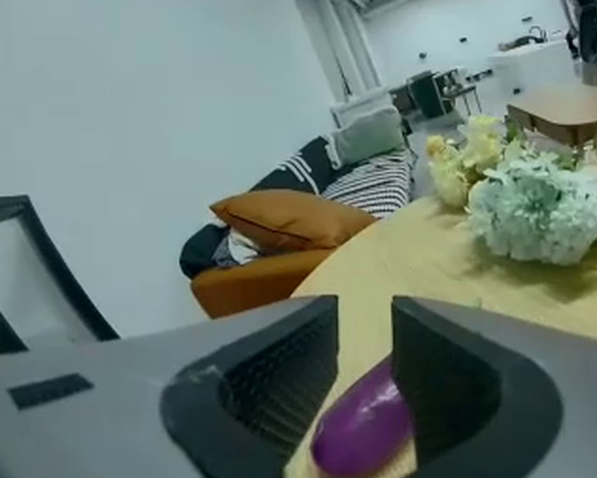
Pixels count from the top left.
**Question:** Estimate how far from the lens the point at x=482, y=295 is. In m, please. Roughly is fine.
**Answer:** Roughly 0.22 m from the viewpoint.

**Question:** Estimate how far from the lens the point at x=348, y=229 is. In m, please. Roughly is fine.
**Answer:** Roughly 0.86 m from the viewpoint.

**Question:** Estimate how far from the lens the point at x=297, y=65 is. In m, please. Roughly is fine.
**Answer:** Roughly 2.16 m from the viewpoint.

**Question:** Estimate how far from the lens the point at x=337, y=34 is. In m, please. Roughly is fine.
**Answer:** Roughly 3.45 m from the viewpoint.

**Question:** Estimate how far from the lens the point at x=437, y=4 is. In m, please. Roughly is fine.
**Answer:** Roughly 3.52 m from the viewpoint.

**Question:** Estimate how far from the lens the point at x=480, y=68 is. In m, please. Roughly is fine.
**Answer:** Roughly 3.79 m from the viewpoint.

